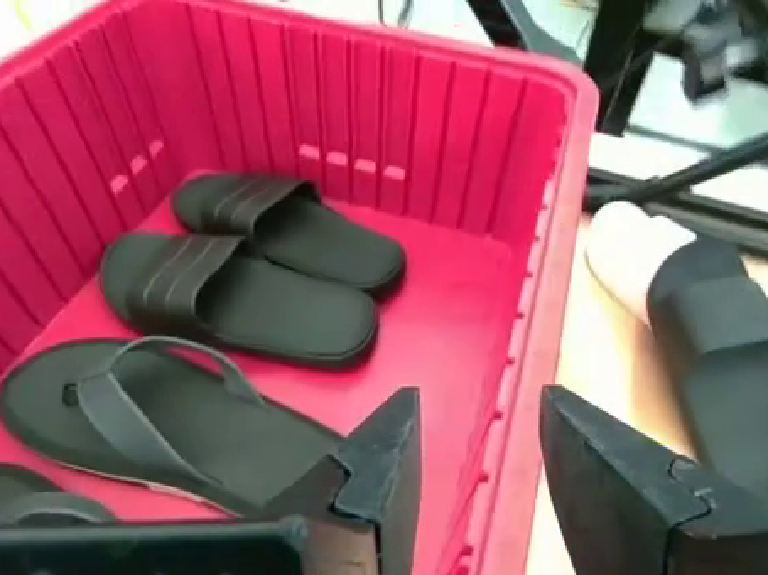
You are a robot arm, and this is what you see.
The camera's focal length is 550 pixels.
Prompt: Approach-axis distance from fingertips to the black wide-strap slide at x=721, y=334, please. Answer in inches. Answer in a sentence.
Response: The axial distance from the jaws to the black wide-strap slide at x=721, y=334 is 12.4 inches.

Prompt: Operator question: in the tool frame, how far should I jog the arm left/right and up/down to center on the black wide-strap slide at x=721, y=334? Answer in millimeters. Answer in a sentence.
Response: To line the gripper up with the black wide-strap slide at x=721, y=334 in its own frame, it should move 226 millimeters to the right and 115 millimeters down.

